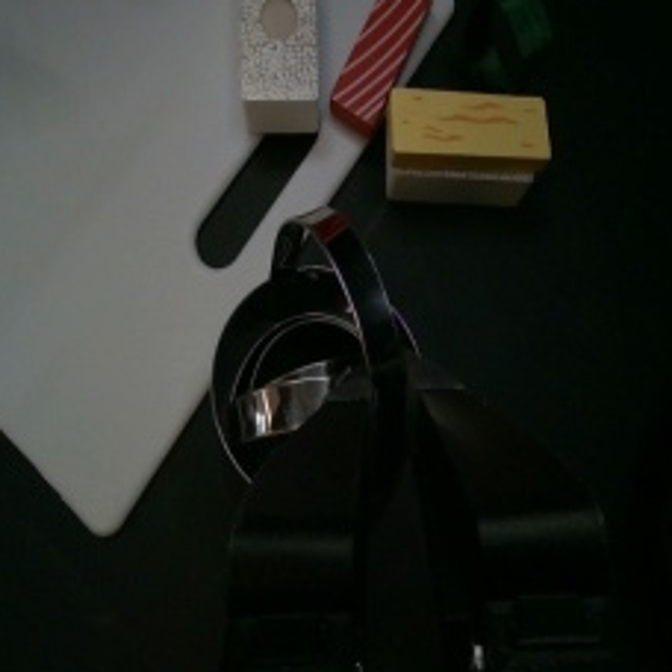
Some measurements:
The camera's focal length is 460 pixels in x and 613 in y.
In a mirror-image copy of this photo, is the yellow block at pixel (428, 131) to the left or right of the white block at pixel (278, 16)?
Left.

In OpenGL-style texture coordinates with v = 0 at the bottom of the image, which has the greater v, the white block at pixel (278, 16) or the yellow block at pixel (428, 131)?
The white block.

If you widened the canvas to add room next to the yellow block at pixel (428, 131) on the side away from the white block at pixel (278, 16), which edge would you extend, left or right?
Right.

